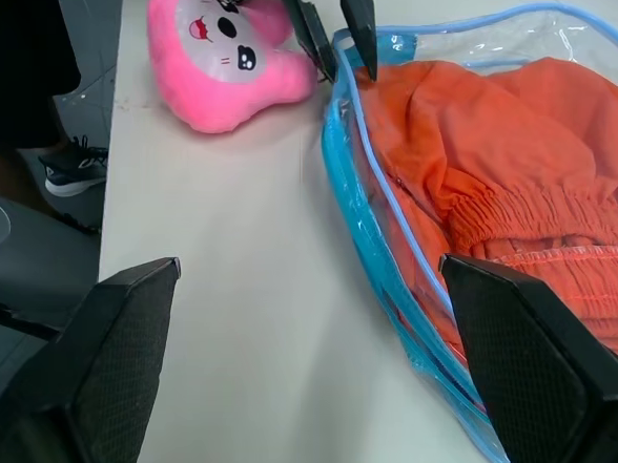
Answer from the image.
pixel (228, 384) range from camera: 16.7 cm
depth reading for pixel (196, 193): 22.9 cm
measured depth of pixel (115, 233): 21.2 cm
pixel (250, 149) camera distance: 25.0 cm
